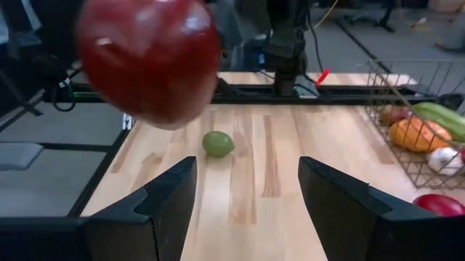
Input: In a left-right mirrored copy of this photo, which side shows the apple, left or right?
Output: right
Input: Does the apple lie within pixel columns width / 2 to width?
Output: no
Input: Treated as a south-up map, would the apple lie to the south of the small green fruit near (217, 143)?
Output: yes
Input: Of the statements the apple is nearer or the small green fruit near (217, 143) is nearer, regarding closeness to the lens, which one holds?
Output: the apple is nearer
